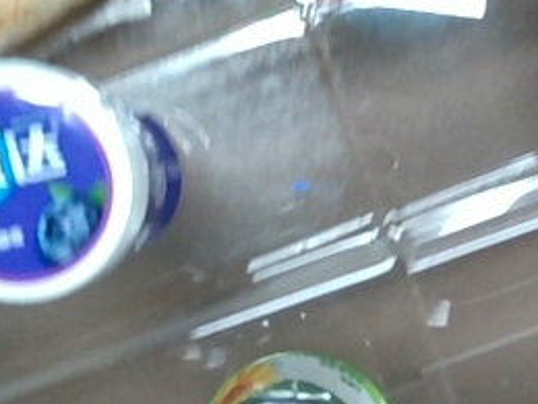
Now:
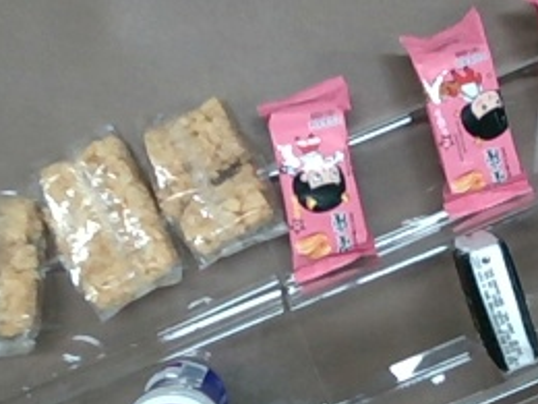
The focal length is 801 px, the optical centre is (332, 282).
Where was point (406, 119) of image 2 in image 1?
out of view
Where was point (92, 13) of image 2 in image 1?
out of view
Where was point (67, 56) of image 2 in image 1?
out of view
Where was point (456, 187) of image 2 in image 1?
out of view
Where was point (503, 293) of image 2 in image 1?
out of view
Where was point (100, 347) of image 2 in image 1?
out of view
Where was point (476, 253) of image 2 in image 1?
out of view
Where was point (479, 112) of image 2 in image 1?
out of view
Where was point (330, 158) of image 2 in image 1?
out of view
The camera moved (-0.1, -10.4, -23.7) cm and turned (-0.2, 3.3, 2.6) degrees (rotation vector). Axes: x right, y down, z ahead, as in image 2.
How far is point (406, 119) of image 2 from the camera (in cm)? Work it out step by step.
Same point in image 1: out of view, so can't triangulate
Depth by eye ≈ 56.9 cm
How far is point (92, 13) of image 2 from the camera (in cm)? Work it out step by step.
Same point in image 1: out of view, so can't triangulate
Depth by eye ≈ 54.8 cm
